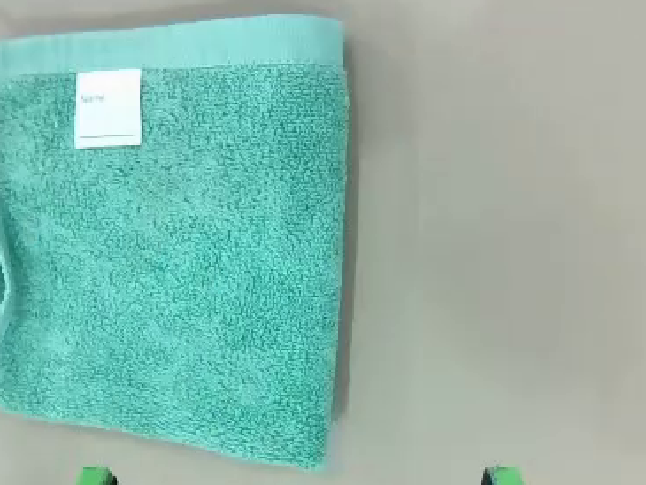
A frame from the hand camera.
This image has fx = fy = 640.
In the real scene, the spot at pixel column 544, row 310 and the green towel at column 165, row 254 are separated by 16 cm, point to point.
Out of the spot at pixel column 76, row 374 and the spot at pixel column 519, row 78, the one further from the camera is the spot at pixel column 76, row 374.
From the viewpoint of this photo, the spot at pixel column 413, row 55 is 24 cm away.
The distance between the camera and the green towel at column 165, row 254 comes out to 26 cm.
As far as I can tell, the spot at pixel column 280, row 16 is 23 cm from the camera.
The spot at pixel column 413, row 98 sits 25 cm from the camera.
